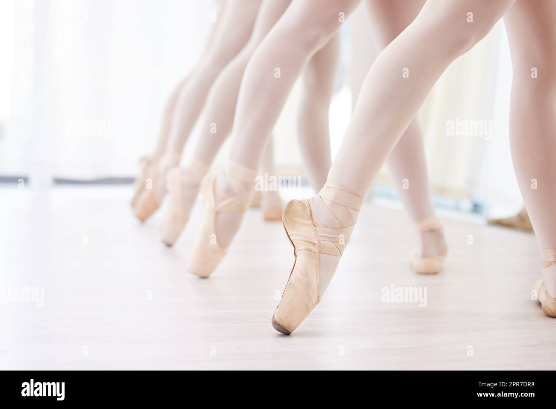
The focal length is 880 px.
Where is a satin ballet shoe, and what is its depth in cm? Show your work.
Location: (309, 255)
Endpoints: (285, 333), (333, 182)
Apparent span = sqrt((333 - 285)^2 + (333 - 182)^2) = 158 px
Actual span: about 23.0 cm
Depth = focal length * actual span / apparent span = 880 * 23.0 / 158 = 128.1 cm
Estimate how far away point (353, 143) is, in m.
1.250
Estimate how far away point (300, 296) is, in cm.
126.7
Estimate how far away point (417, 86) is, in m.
1.245
